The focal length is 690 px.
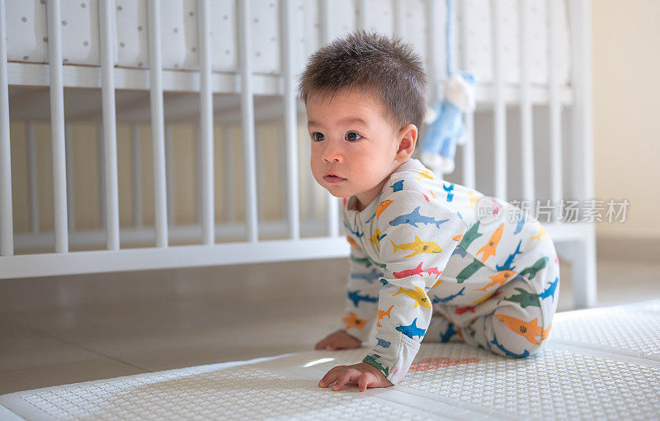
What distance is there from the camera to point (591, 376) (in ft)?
2.90

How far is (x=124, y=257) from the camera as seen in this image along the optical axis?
42.9 inches

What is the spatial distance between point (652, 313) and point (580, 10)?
685 mm

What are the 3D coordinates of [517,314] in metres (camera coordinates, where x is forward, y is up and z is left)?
(0.99, -0.15, -0.27)

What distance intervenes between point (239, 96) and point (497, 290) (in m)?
0.63

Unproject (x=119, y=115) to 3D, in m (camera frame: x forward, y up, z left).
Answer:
(1.60, 0.22, 0.49)

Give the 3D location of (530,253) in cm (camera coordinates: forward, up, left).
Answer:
(101, -6, -29)

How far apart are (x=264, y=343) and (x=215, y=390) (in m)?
0.39

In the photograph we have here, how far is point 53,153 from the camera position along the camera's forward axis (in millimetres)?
1039

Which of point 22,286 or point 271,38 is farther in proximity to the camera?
point 22,286

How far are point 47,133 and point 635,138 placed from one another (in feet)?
6.52

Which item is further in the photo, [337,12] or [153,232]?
[153,232]

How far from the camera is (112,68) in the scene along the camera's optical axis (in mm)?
1070

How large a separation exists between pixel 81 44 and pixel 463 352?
76 cm

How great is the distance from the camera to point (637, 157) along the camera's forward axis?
247 centimetres

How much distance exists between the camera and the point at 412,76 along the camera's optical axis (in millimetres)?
951

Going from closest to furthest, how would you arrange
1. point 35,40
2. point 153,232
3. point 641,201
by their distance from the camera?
point 35,40 < point 153,232 < point 641,201

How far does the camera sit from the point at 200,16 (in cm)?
114

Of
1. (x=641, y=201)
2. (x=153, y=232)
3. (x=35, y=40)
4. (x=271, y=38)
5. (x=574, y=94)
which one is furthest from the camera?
(x=641, y=201)

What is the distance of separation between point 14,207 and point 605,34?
2.13 meters

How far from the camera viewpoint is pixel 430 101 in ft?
4.54

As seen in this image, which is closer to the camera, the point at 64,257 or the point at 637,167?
the point at 64,257

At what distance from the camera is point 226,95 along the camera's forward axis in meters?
1.30
